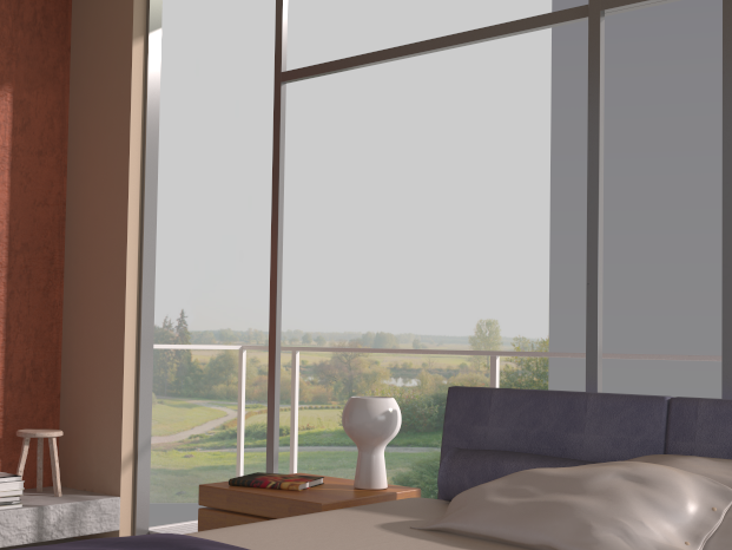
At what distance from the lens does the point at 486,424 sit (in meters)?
3.68

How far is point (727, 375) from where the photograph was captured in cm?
363

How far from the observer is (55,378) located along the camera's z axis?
232 inches

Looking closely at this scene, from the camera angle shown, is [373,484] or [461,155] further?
[461,155]

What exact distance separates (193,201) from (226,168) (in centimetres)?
102

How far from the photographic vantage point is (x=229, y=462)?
22.3 meters

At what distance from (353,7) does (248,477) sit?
67.6ft

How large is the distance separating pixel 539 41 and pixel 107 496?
20511 millimetres

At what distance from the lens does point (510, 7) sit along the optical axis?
79.2 feet

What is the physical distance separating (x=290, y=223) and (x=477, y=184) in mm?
4355

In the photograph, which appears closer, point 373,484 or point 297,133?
point 373,484

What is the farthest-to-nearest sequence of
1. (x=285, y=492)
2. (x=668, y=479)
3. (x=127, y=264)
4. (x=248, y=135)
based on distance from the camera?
(x=248, y=135)
(x=127, y=264)
(x=285, y=492)
(x=668, y=479)

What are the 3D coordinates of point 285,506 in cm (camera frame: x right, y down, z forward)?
(-28, 81, 362)

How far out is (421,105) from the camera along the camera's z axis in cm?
2359

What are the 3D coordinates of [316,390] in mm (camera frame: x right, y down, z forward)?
(-1083, 2510, 22742)

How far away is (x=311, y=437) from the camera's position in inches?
892

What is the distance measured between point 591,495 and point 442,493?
2.78 feet

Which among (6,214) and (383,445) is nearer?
(383,445)

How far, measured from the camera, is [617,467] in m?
2.88

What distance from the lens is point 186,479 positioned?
22095 millimetres

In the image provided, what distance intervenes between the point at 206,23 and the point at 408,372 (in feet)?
28.9

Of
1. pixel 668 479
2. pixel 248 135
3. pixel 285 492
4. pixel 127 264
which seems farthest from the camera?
pixel 248 135

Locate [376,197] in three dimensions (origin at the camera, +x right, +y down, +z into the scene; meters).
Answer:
(0.23, -1.71, 23.26)
